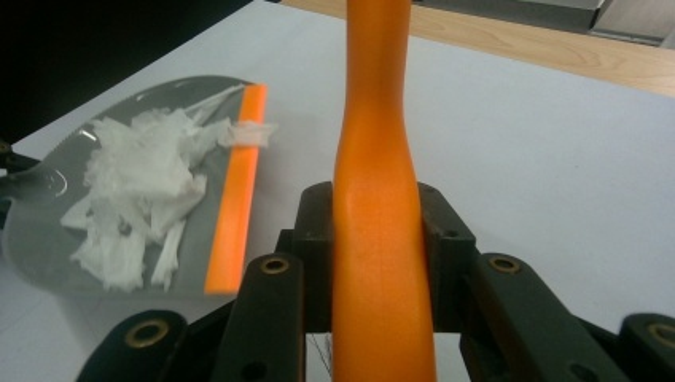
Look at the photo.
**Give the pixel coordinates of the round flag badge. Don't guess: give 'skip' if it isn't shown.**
skip

**Where in the image do you see the dustpan, and how far from the camera (in millimeters)? Don't guess: give 'skip' if it isn't shown.**
(48, 231), 224 mm

